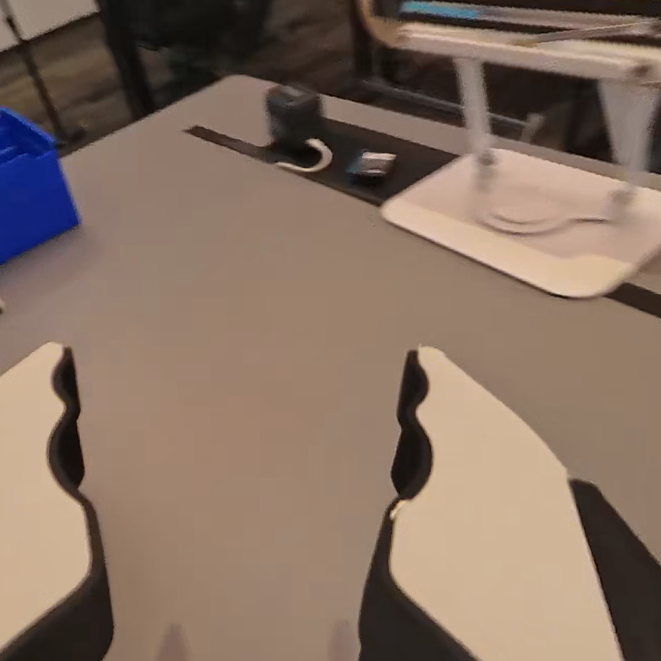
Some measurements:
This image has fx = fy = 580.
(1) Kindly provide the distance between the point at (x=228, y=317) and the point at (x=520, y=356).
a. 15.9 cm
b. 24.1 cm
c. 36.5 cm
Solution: b
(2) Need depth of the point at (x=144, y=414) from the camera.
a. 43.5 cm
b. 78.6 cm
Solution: a
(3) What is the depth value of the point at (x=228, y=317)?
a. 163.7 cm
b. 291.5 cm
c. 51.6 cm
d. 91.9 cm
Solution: c
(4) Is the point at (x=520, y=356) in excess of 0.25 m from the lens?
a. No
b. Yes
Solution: b
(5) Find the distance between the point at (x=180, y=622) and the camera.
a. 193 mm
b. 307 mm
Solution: b
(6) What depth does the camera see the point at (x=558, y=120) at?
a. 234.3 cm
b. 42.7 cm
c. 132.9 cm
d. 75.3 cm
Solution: a
